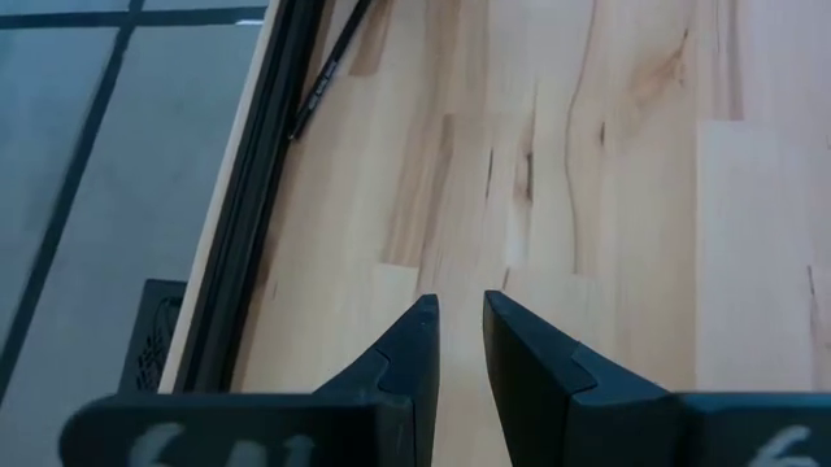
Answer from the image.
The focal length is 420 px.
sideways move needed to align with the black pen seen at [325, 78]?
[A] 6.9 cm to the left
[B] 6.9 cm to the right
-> A
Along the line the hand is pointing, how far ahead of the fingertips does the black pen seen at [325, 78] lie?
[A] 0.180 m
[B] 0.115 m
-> A
